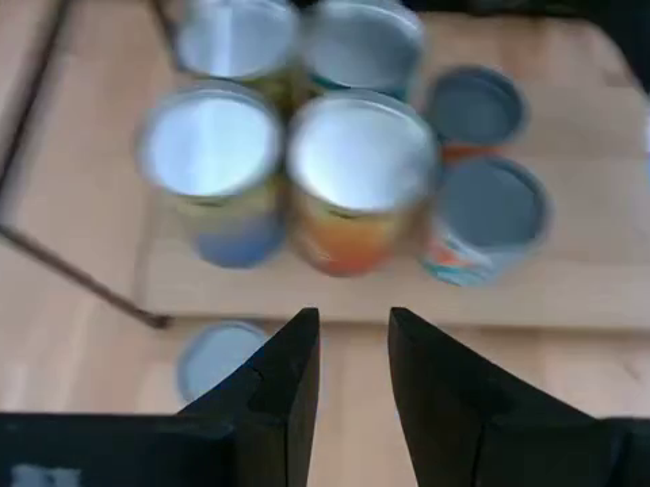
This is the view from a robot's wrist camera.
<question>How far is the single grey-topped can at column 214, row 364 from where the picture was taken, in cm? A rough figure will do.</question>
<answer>28 centimetres from the camera.</answer>
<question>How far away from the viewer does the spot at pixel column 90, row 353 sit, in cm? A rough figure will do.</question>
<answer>31 centimetres from the camera.</answer>
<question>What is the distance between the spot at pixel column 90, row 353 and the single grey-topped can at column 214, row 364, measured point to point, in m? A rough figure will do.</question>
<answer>roughly 0.10 metres</answer>
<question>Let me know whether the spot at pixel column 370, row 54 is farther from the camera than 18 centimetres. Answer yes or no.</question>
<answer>Yes</answer>
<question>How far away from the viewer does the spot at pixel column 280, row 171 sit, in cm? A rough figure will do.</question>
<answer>I'd say 22 centimetres.</answer>
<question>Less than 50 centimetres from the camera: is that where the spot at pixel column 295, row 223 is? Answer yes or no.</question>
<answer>Yes</answer>
